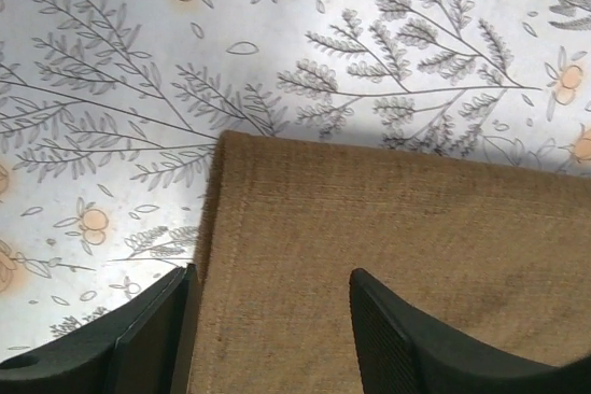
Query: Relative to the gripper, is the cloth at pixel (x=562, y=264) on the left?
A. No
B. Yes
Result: A
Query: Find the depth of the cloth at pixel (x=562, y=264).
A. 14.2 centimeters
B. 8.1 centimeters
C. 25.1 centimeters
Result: C
